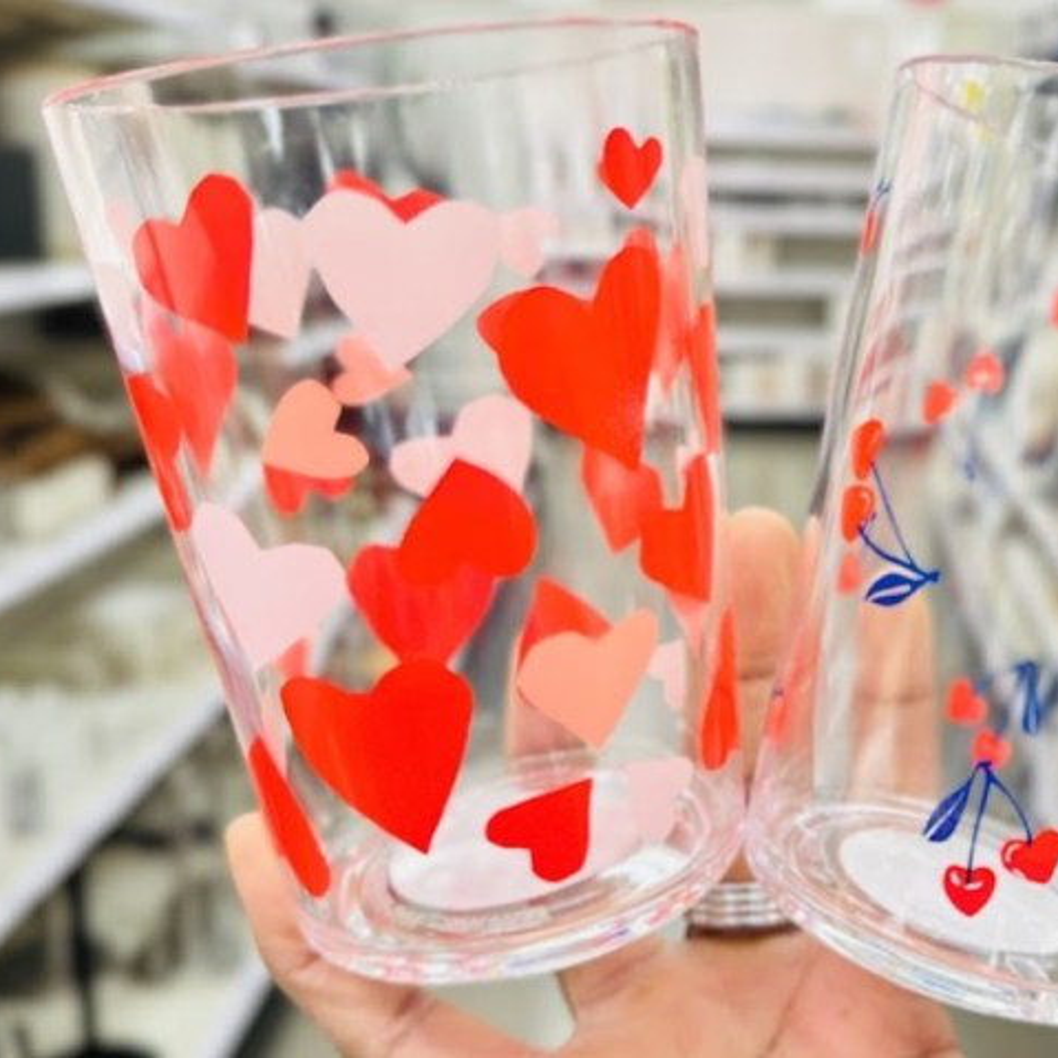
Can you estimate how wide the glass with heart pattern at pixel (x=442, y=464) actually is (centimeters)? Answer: Roughly 7.3 cm.
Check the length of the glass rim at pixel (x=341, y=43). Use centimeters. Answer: It's 7.8 cm long.
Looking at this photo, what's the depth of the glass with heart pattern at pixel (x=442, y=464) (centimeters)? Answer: Around 23.5 cm.
